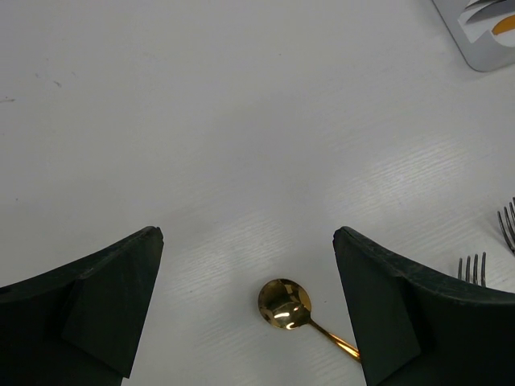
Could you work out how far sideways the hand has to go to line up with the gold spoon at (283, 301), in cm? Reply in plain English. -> The left/right displacement of the gold spoon at (283, 301) relative to the tool tip is 2.5 cm right.
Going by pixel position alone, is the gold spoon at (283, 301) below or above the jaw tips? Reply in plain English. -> The gold spoon at (283, 301) appears below the jaw tips in the image.
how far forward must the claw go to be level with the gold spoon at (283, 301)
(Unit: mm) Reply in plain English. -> Along the gripper's pointing direction, the gold spoon at (283, 301) lies ahead of the fingertips by 11 mm.
